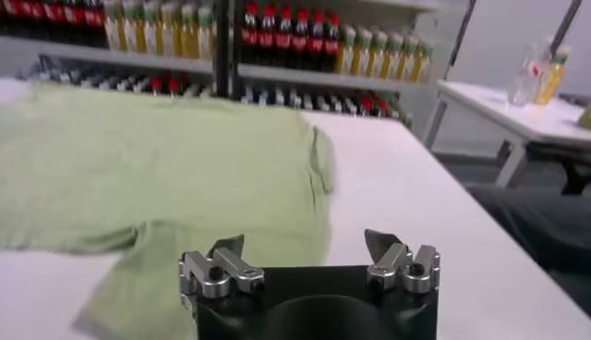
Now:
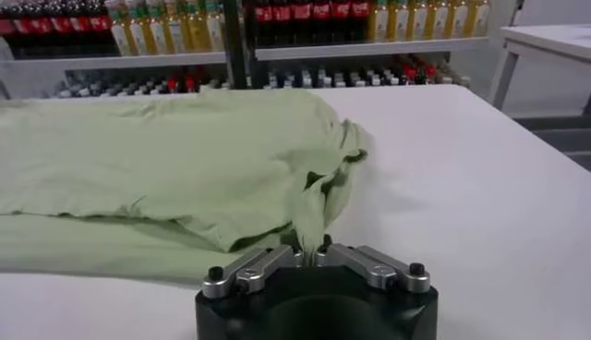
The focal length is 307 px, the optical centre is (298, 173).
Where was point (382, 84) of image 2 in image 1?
[343, 111]
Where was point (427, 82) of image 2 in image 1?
[379, 115]
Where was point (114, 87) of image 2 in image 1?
[94, 76]
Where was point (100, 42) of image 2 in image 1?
[89, 35]
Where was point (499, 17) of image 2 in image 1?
[437, 70]
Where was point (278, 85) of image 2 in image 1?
[254, 99]
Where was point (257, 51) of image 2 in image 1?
[239, 67]
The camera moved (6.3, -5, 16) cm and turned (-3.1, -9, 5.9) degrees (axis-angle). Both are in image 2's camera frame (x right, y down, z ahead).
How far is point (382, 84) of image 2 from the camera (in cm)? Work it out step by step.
Same point in image 1: (343, 111)
Lens distortion: small
With the camera's turn undone = (343, 111) rotated by (3.1, 9, -5.9) degrees = (387, 84)
Shift in x = 387 - 382 = 5 px, too small to triangulate
Depth ≈ 128.6 cm
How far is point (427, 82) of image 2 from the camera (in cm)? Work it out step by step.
Same point in image 1: (379, 115)
Lens distortion: small
With the camera's turn undone = (379, 115) rotated by (3.1, 9, -5.9) degrees = (427, 83)
Shift in y = 83 - 82 = 1 px, too small to triangulate
Depth ≈ 123.1 cm
